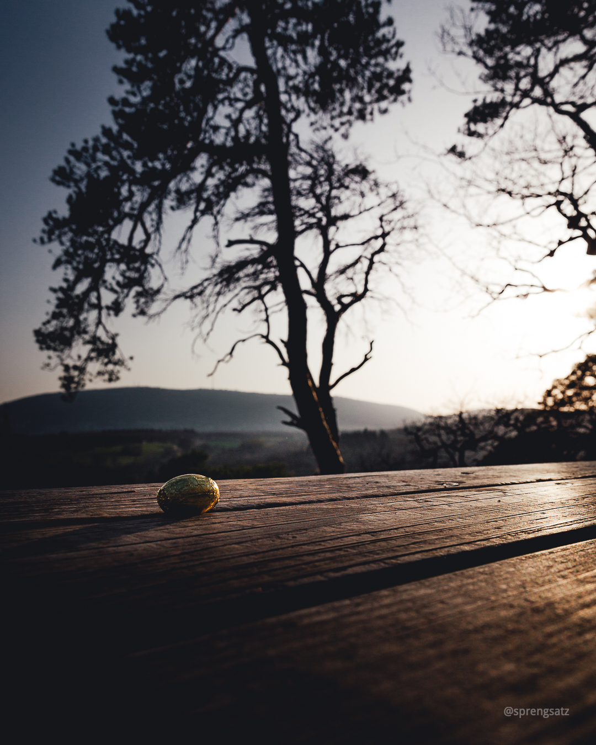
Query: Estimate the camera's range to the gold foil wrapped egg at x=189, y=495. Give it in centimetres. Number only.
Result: 28.2
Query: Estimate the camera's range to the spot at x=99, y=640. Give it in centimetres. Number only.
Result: 22.4
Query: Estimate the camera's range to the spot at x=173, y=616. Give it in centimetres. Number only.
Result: 22.8
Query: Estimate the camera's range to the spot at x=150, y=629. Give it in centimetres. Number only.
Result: 22.6
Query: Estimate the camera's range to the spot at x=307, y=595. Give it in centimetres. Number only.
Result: 23.5
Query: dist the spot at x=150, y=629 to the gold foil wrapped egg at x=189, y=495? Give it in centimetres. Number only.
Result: 7.7
